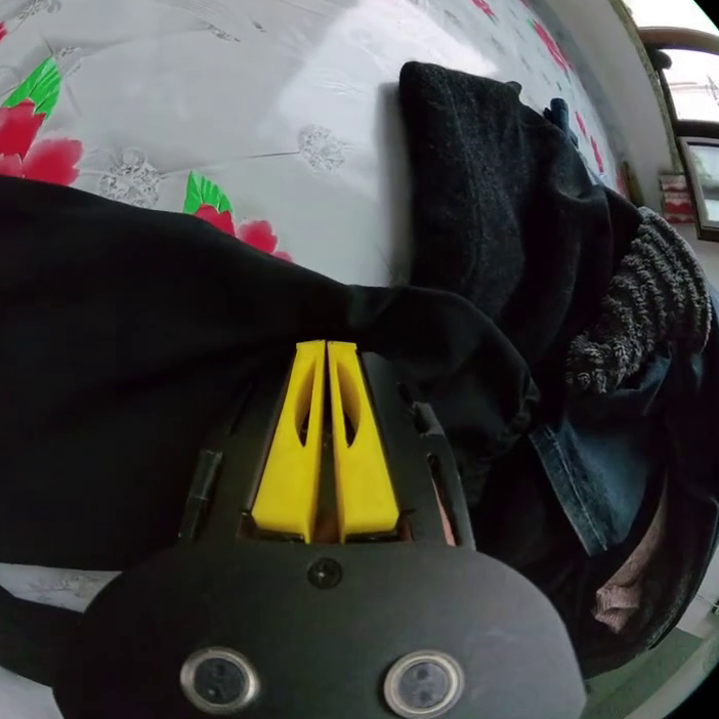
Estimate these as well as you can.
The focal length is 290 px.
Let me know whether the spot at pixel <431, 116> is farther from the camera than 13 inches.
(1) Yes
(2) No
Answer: 2
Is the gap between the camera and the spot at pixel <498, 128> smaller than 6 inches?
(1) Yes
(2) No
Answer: 2
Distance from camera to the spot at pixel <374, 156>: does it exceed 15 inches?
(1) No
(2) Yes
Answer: 1
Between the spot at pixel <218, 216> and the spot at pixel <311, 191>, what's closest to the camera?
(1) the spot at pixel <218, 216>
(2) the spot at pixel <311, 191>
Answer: 1
